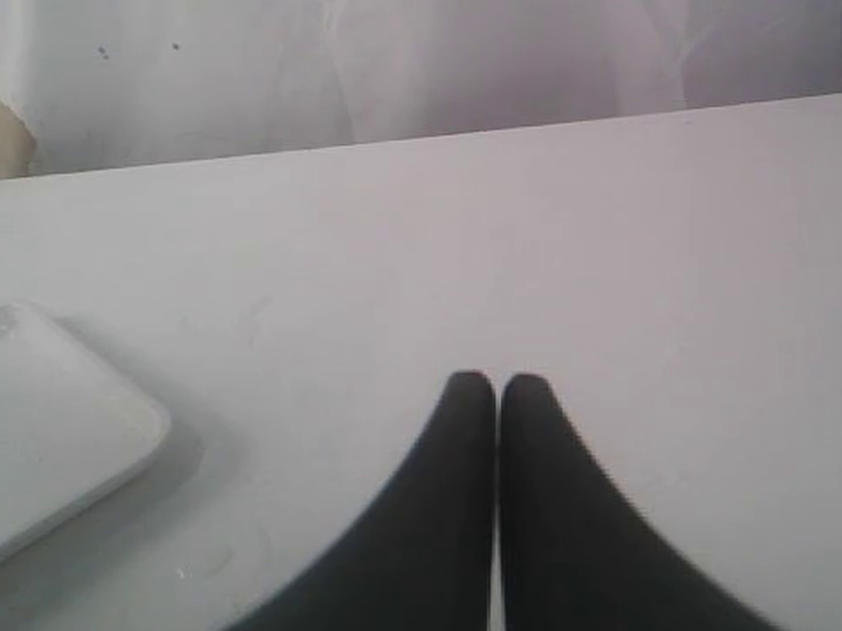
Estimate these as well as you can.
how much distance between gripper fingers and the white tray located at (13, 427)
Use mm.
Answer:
427 millimetres
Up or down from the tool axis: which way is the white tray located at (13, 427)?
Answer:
down
